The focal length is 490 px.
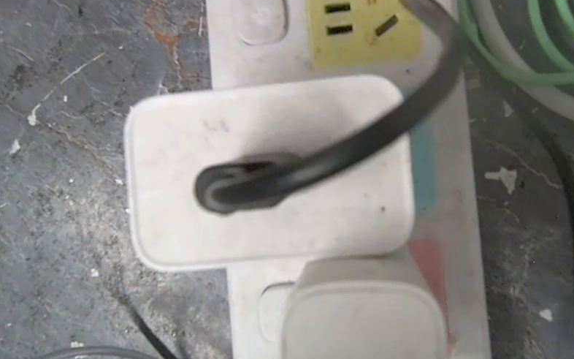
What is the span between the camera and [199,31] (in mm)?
187

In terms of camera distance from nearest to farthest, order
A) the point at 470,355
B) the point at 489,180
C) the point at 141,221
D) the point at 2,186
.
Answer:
the point at 141,221 → the point at 470,355 → the point at 489,180 → the point at 2,186

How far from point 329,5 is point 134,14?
0.085m

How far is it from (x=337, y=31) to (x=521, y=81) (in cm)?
6.6

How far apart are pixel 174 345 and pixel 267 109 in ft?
0.431

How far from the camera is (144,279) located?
200 millimetres

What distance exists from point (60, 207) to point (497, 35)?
0.172 meters

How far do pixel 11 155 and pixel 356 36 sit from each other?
0.474ft

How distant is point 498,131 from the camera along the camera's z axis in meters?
0.163

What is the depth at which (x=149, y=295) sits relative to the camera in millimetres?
200

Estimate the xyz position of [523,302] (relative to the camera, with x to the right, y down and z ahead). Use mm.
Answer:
(83, 40, 165)

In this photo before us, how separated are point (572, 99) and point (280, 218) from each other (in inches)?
4.61

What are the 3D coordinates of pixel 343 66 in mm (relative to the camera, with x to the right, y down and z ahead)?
(17, -32, 145)

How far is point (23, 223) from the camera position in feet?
0.691

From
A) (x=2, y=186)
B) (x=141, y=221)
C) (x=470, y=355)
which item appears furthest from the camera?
(x=2, y=186)

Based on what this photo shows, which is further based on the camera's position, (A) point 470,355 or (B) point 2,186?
(B) point 2,186

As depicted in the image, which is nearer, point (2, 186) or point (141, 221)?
point (141, 221)

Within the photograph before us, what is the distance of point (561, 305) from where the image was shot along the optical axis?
0.162 metres

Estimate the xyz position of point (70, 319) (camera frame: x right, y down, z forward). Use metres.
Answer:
(-0.079, 0.048, 0.208)

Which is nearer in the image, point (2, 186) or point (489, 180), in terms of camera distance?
point (489, 180)

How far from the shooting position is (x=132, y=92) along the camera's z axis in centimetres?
19.6

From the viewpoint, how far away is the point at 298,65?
5.85 inches

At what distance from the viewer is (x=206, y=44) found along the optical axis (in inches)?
7.37
